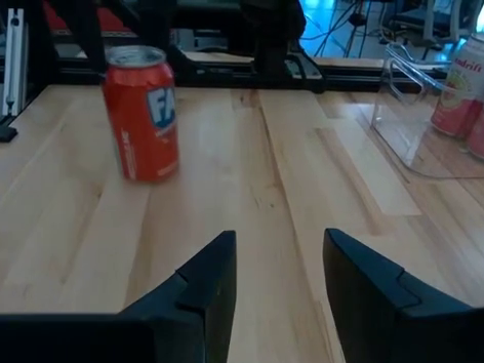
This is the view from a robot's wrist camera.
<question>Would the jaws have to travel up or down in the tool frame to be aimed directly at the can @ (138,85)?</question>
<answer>up</answer>
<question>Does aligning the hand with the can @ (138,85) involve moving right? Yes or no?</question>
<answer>no</answer>
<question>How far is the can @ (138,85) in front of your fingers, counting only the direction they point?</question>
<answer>approx. 196 mm</answer>
